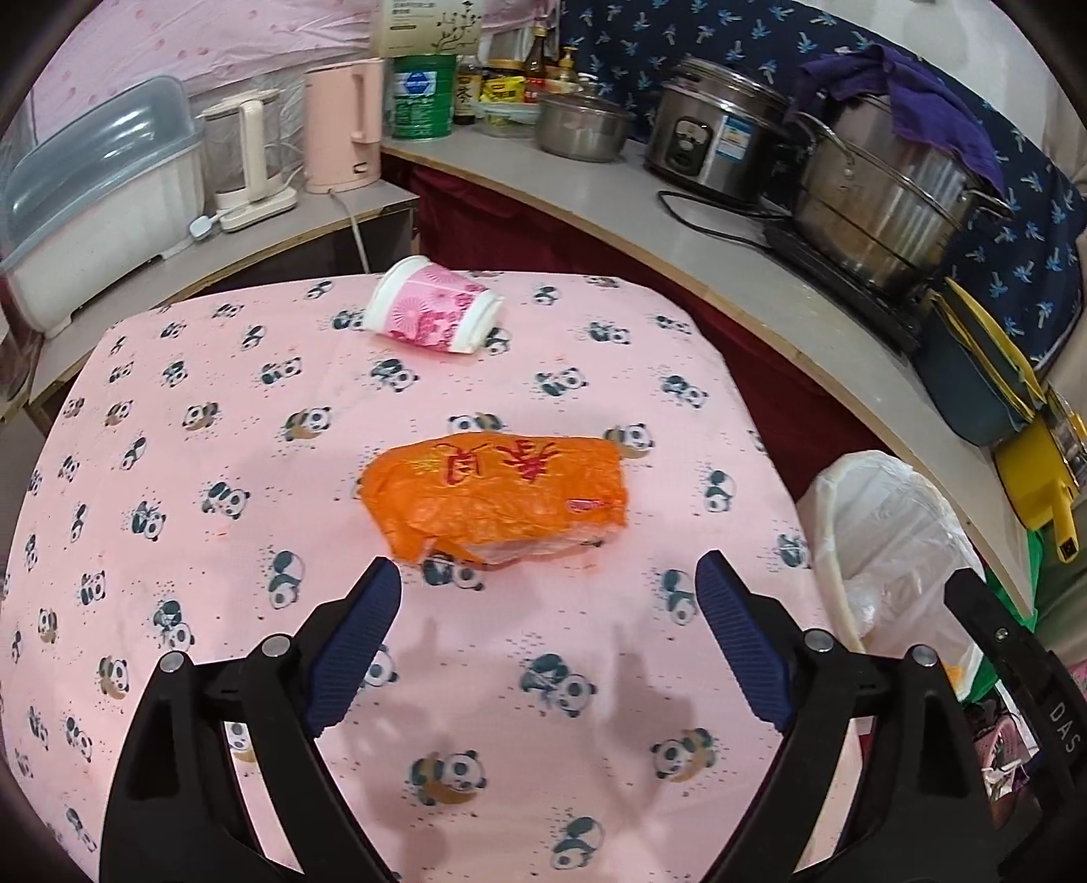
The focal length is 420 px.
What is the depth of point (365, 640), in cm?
8.4
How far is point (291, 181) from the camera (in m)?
0.555
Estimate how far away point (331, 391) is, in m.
0.268
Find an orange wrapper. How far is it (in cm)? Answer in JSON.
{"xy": [488, 498], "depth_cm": 20.1}
